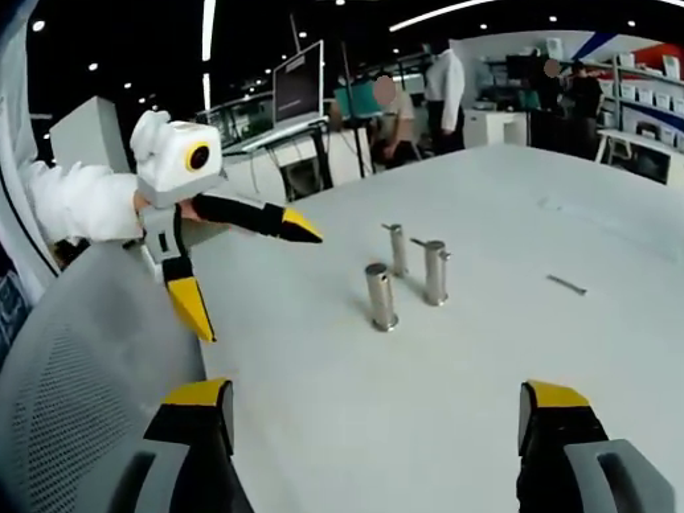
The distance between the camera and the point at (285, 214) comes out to 11.0 in.
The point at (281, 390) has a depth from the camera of 8.5 in.
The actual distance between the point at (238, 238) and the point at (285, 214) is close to 11.9 in.
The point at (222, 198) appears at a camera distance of 10.1 in.
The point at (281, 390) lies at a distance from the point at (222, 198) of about 7.3 in.
